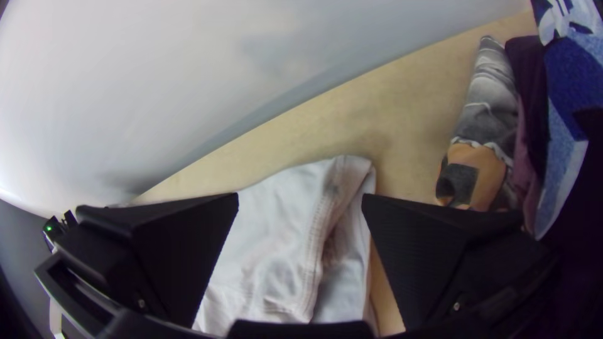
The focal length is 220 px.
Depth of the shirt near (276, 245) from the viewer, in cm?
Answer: 18.1 cm.
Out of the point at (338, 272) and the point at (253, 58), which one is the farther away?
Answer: The point at (253, 58).
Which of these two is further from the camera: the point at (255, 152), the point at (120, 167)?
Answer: The point at (120, 167).
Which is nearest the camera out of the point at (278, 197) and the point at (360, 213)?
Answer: The point at (360, 213).
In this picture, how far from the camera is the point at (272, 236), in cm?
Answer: 18.5 cm.
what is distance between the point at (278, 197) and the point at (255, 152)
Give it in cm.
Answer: 6.8 cm.
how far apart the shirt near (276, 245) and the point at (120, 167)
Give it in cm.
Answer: 38.7 cm.
